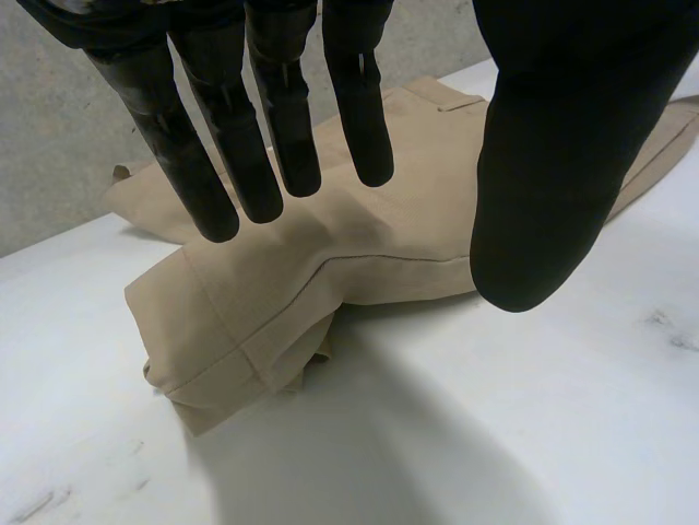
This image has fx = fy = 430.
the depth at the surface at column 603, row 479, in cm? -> around 13.7 centimeters
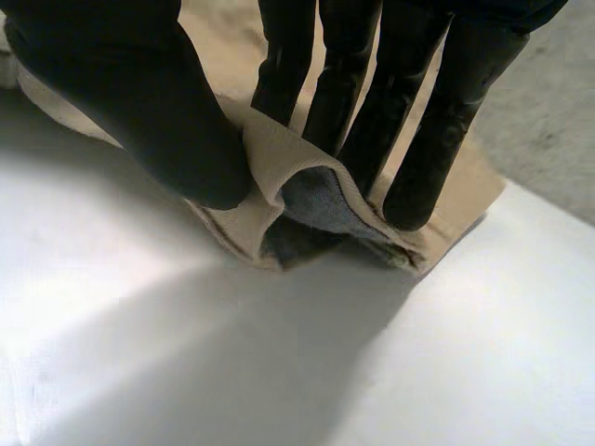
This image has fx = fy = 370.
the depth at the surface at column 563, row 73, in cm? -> around 48.9 centimeters
